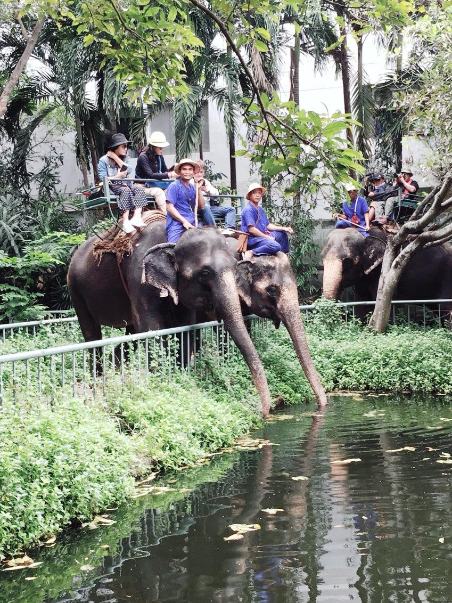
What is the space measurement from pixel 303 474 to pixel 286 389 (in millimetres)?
4020

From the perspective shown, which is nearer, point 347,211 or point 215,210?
point 215,210

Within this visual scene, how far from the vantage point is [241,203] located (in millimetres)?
22113

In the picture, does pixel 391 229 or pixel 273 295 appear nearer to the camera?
pixel 273 295

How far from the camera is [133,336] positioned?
8.33 m

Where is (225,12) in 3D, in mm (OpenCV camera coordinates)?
(-3, -1985, 5924)

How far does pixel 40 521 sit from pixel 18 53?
1654cm

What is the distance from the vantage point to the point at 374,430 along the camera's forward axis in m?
8.94

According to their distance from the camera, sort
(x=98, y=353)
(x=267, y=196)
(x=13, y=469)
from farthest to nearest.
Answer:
(x=267, y=196)
(x=98, y=353)
(x=13, y=469)

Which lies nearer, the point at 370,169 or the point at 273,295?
the point at 273,295

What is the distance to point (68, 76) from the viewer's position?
1825cm

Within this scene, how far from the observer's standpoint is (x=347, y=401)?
36.2 feet

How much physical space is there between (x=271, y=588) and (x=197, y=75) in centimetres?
1501

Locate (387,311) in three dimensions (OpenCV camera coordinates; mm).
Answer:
(2656, 162, 14018)

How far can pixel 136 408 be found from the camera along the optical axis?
7.53m

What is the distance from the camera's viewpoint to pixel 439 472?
22.7 feet

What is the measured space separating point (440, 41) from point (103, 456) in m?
8.60

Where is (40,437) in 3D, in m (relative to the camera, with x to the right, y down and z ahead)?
(-1.29, 0.94, 5.93)

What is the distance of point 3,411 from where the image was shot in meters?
6.08

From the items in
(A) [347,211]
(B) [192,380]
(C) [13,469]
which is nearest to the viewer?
(C) [13,469]

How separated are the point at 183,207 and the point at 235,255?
2.73 feet

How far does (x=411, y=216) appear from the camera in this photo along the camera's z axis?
1404 cm

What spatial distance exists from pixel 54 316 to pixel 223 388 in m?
9.17
